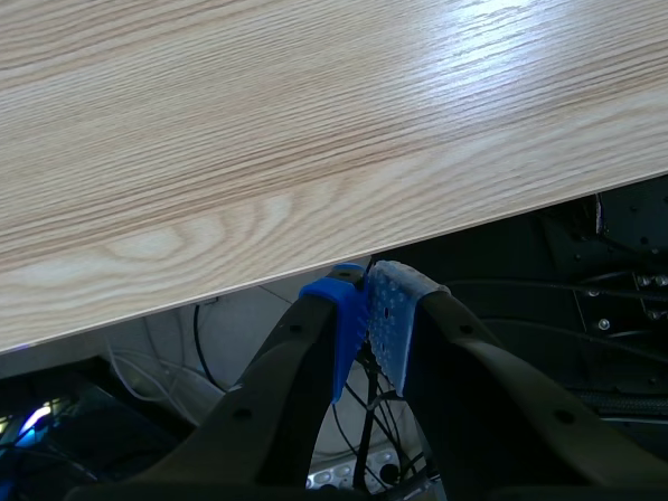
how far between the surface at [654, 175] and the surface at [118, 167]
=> 9.2 inches
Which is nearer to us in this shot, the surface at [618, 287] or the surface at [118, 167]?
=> The surface at [118, 167]
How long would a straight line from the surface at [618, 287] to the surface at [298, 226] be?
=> 12.8 inches
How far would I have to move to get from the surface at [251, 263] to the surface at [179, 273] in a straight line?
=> 1.3 inches
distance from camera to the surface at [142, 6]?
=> 8.2 inches
